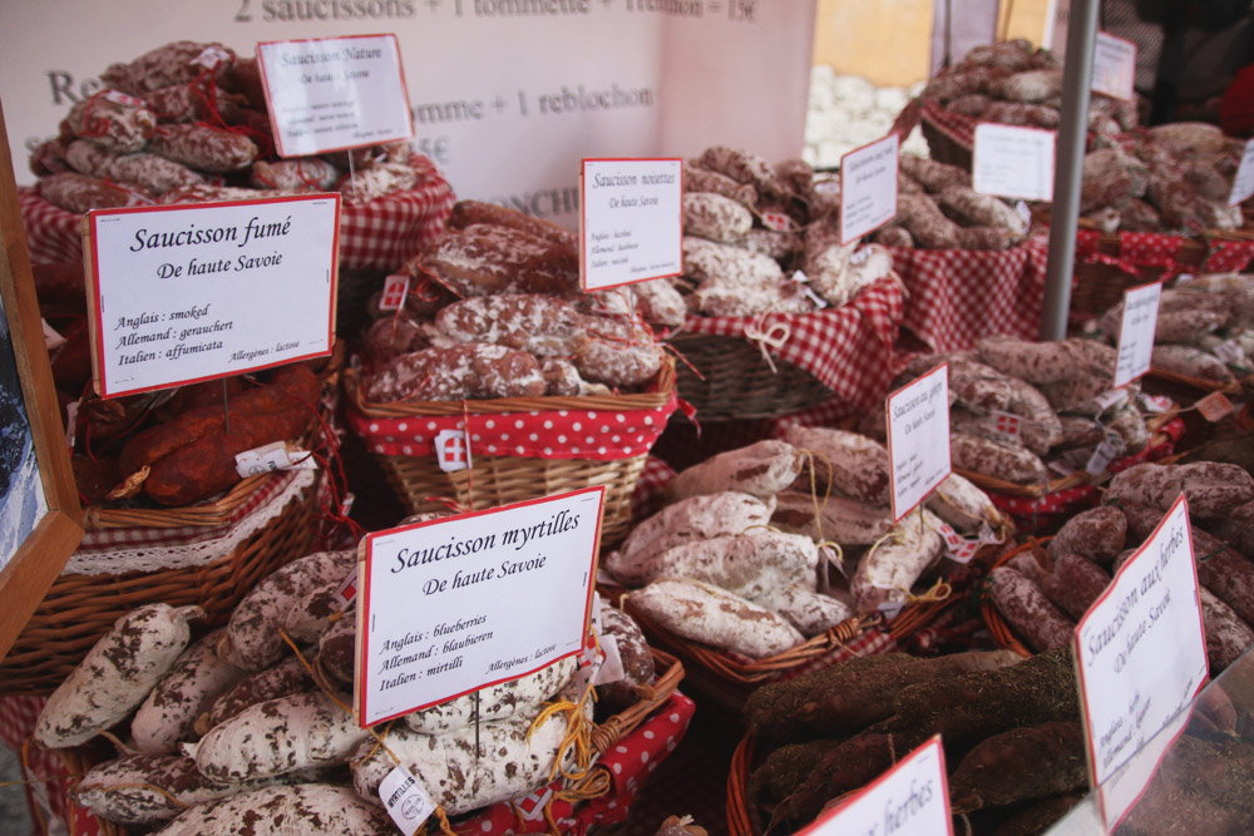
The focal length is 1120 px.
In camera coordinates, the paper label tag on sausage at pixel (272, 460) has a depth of 911 millimeters.
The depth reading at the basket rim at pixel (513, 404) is 989 millimeters.
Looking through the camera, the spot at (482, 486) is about 1038 millimeters away.
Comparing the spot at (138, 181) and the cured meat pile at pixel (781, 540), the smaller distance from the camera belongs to the cured meat pile at pixel (781, 540).
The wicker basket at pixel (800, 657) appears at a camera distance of 926 millimeters.
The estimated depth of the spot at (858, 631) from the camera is 963 millimeters.
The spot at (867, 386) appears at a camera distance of 1360 millimeters.
